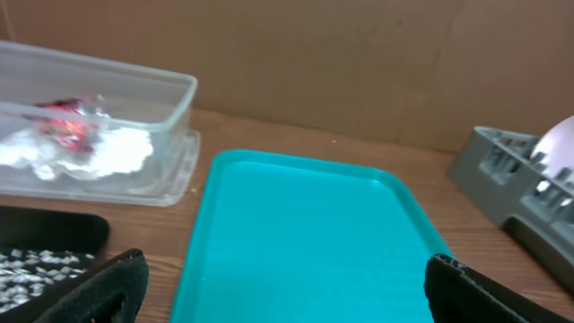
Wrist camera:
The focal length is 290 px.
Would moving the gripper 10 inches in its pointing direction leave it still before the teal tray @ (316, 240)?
nope
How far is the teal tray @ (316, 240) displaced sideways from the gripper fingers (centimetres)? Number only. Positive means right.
3.3
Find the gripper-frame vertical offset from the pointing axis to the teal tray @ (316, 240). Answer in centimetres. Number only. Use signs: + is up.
-16.2
